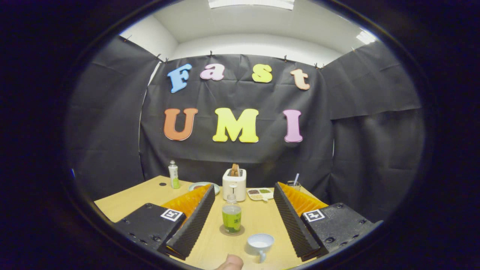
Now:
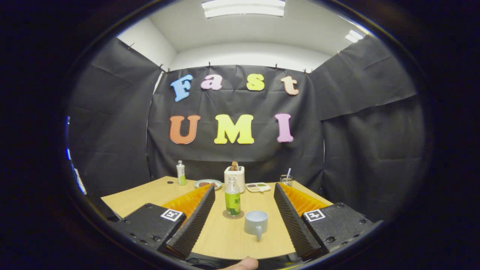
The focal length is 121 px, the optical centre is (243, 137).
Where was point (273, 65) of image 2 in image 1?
[282, 57]
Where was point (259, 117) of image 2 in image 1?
[265, 112]
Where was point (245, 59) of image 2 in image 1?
[251, 49]
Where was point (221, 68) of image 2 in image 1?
[224, 57]
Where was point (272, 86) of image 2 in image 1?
[281, 78]
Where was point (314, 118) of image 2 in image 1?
[324, 116]
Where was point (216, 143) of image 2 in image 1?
[215, 140]
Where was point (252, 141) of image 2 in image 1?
[256, 139]
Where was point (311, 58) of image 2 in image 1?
[323, 54]
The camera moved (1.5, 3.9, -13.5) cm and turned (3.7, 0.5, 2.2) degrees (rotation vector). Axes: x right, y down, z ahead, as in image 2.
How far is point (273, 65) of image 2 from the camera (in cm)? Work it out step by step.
Match in image 1: (282, 57)
Lens distortion: too large to triangulate
Depth by eye ≈ 120.7 cm
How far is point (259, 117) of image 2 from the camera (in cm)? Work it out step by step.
Match in image 1: (265, 112)
Lens distortion: small
Corrected for the turn = (265, 112) rotated by (-3.7, -0.5, -2.2) degrees = (263, 119)
Shift in x = 263 - 259 = 4 px, too small to triangulate
Depth by eye ≈ 109.3 cm
